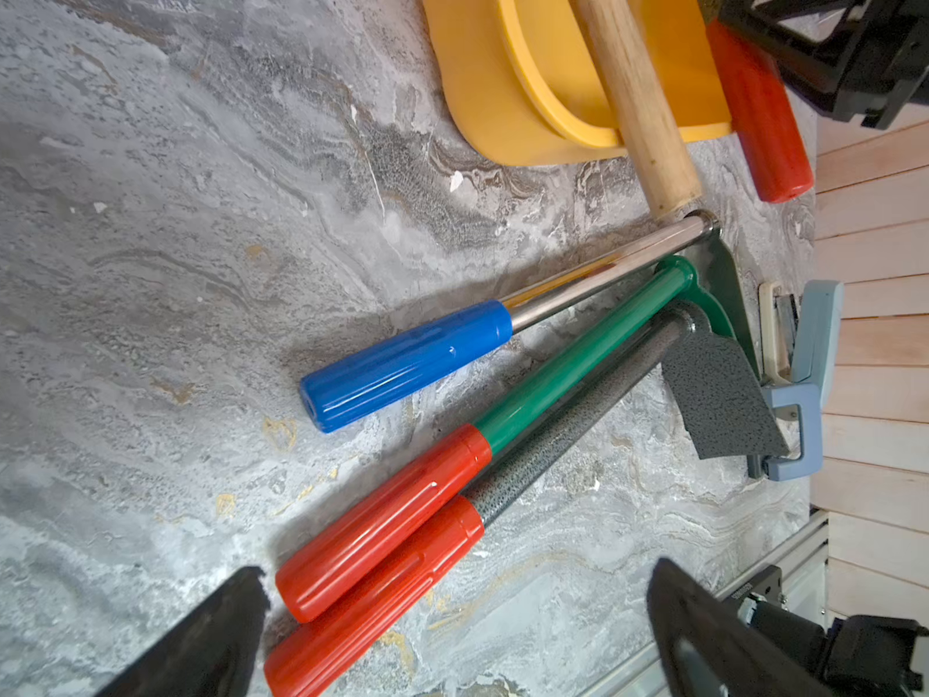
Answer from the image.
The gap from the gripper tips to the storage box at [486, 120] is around 185mm.
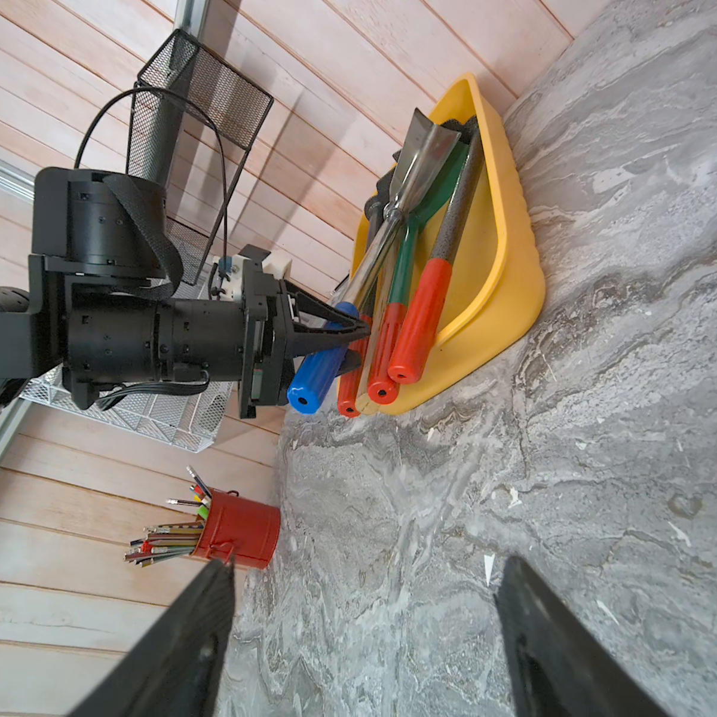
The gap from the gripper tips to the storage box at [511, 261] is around 258mm.
